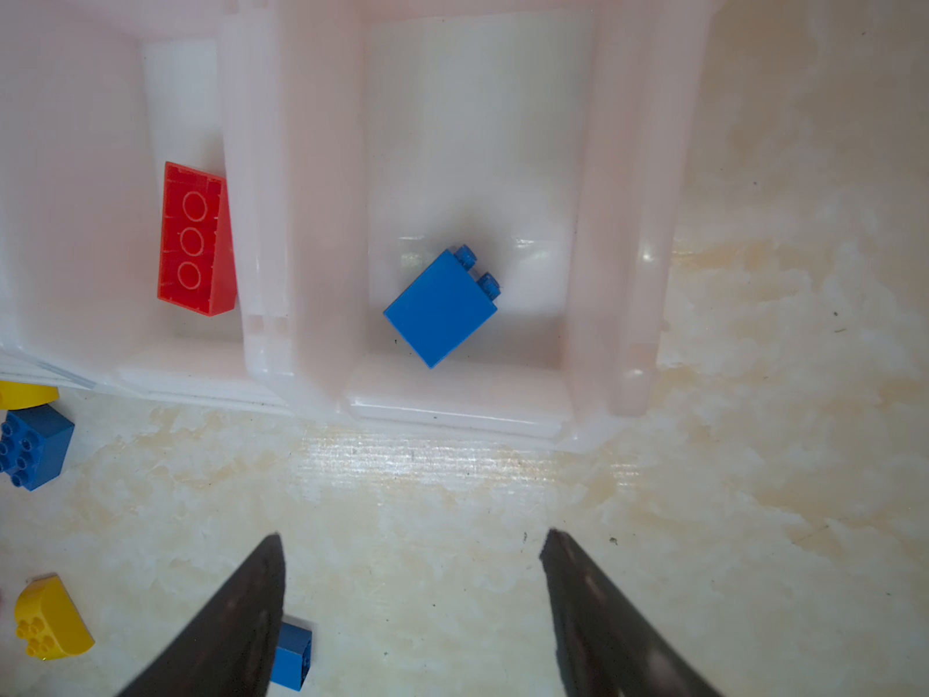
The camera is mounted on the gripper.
[request] Scanning this photo from top to bottom, which of the blue brick @ column 35, row 439 or the yellow brick @ column 50, row 625 do you reach last?
[reply] the yellow brick
[request] Should a rope on the yellow brick @ column 50, row 625 be pulled leftwards to centre it in the frame?
[reply] no
[request] Where, left or right, would the blue brick @ column 35, row 439 be in a top-bottom flipped copy of the picture?
[reply] left
[request] Would a line sliding down from the top of the photo reach the blue brick @ column 35, row 439 before the yellow brick @ column 50, row 625?
[reply] yes
[request] If the gripper swept sideways toward the blue brick @ column 35, row 439, which of its sides, left or right, would the gripper reach first, as seen from the camera?
[reply] right
